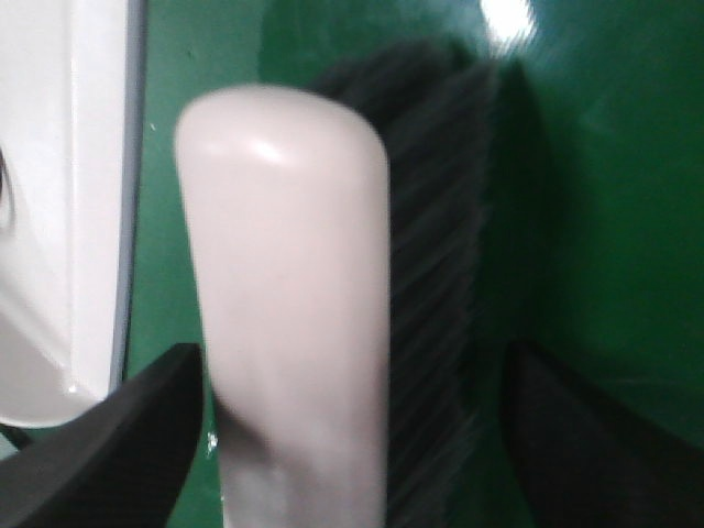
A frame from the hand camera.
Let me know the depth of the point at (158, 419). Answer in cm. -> Depth: 9.5 cm.
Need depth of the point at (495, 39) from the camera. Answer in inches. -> I'd say 4.3 in.
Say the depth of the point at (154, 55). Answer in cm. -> About 15.9 cm from the camera.
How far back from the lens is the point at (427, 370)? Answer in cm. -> About 13.8 cm.
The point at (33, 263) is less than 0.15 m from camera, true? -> no
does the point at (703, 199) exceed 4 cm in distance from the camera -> yes
